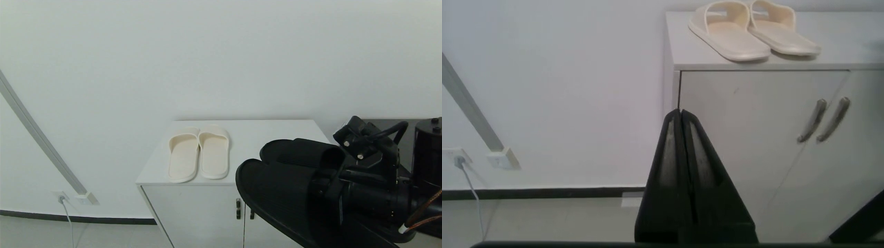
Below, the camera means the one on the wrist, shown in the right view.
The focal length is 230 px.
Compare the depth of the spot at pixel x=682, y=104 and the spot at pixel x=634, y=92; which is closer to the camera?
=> The spot at pixel x=682, y=104
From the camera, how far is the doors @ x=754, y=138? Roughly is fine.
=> 12 inches
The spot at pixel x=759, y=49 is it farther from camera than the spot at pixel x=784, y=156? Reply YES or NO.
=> NO
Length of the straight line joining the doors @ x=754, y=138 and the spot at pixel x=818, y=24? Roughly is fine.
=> 9 inches
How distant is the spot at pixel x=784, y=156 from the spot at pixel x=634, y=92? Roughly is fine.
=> 12 inches
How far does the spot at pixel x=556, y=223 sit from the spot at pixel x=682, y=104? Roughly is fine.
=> 24 inches
